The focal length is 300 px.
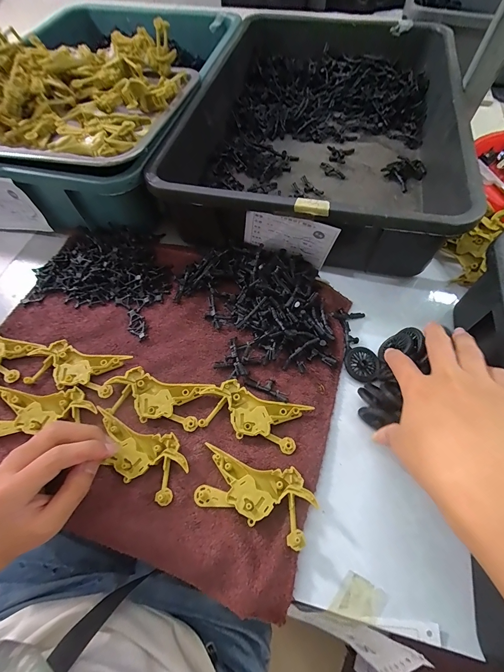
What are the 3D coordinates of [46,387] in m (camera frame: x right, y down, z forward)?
(-0.218, 0.055, 0.320)

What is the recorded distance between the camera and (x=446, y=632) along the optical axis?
0.221 metres

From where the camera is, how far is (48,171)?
1.199 ft

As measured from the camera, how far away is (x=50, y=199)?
397mm

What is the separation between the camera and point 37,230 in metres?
0.447

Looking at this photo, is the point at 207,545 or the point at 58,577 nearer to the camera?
the point at 207,545

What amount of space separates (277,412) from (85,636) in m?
0.277

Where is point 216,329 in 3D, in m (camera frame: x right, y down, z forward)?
(-0.040, -0.008, 0.344)

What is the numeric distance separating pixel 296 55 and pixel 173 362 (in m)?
0.632

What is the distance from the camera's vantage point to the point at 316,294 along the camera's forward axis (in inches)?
13.24

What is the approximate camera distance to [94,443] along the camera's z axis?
246 mm

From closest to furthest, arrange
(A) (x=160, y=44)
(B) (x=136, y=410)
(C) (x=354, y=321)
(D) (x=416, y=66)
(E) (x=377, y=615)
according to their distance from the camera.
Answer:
(E) (x=377, y=615)
(B) (x=136, y=410)
(C) (x=354, y=321)
(A) (x=160, y=44)
(D) (x=416, y=66)

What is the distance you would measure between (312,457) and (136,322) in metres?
0.242

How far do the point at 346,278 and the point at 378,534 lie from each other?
0.886 ft

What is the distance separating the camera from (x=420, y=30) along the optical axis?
0.519m

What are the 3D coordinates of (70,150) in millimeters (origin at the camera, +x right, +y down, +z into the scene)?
(-222, -226, 367)

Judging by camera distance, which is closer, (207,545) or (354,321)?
(207,545)

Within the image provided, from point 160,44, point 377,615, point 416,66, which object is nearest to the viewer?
point 377,615

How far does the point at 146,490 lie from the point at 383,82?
0.722 metres

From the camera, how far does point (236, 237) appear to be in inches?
14.89

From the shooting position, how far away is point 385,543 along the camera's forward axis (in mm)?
249

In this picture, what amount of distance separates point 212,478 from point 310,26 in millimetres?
768
